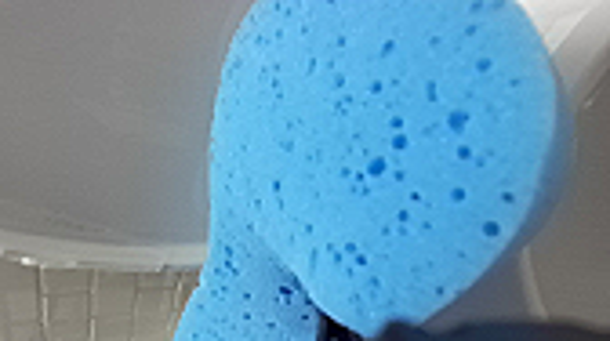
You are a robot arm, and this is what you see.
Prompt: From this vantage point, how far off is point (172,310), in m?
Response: 0.707 metres

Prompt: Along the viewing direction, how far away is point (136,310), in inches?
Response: 26.4 inches

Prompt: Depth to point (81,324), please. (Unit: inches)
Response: 25.3 inches

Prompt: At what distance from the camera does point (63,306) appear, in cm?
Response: 59.9 centimetres

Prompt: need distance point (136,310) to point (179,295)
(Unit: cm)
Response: 9.2 centimetres

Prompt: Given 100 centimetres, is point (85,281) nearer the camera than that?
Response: yep

